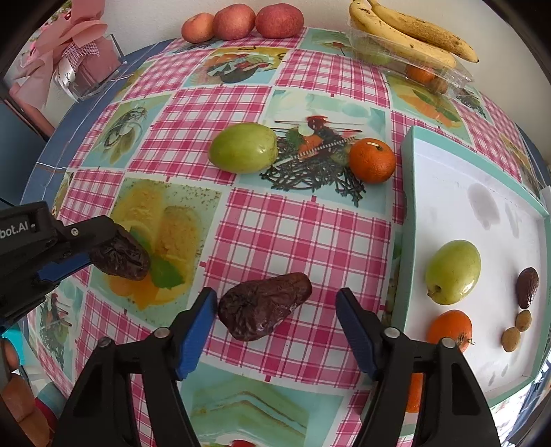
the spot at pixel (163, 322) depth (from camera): 0.13m
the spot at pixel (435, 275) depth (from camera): 0.10m
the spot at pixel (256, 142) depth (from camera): 0.13m
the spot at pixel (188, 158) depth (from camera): 0.16m
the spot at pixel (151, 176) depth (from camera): 0.16m
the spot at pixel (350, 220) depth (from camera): 0.14m
